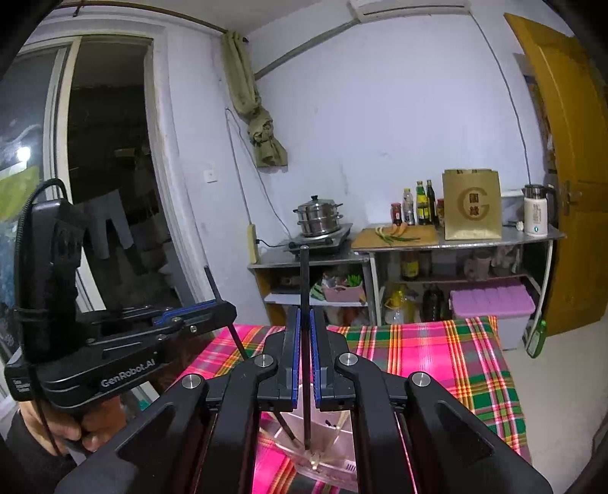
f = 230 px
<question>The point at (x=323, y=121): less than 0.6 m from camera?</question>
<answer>No</answer>
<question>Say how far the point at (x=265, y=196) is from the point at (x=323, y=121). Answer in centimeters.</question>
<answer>They're about 65.8 cm apart.</answer>
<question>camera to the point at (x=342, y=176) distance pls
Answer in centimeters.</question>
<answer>146.5 cm, roughly.</answer>
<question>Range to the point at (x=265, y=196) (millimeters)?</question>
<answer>Roughly 1572 mm.</answer>
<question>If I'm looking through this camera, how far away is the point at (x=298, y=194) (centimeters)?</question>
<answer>164.6 cm.</answer>
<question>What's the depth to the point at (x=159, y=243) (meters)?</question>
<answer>That's 2.683 m.</answer>
